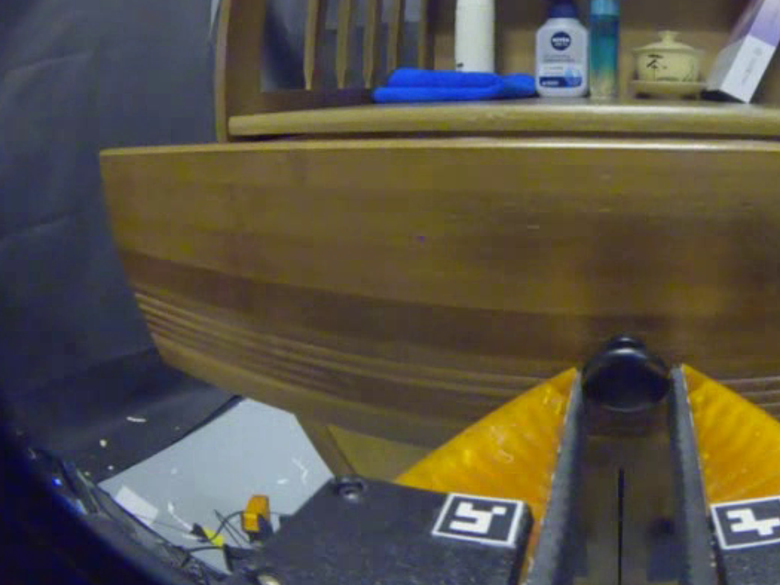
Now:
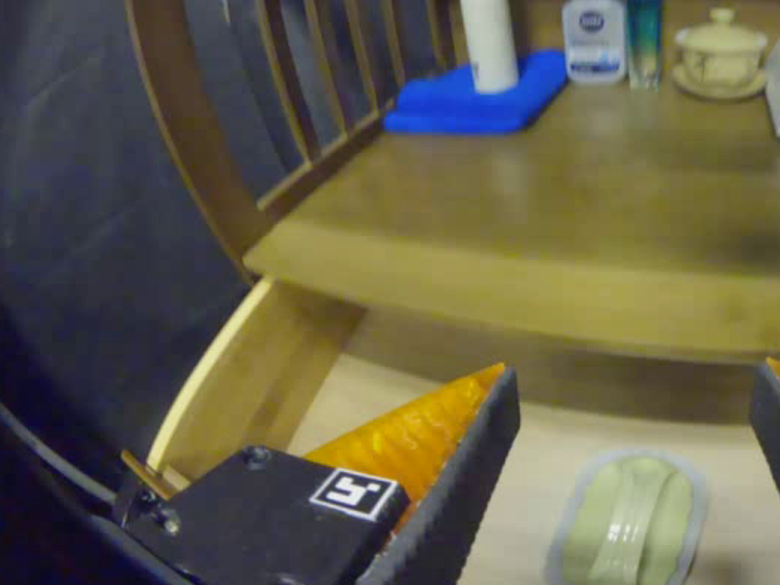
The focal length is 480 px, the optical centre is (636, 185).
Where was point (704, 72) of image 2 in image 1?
[655, 69]
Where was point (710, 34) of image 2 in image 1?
[659, 44]
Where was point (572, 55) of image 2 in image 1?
[542, 70]
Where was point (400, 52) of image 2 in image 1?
[397, 48]
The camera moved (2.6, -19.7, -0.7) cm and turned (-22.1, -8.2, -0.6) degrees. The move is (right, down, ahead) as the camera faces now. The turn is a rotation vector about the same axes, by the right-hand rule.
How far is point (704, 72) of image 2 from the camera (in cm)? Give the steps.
In image 1: (655, 69)
Lens distortion: too large to triangulate
Estimated depth ≈ 39.5 cm
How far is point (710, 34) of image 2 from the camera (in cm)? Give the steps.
In image 1: (659, 44)
Lens distortion: too large to triangulate
Estimated depth ≈ 38.7 cm
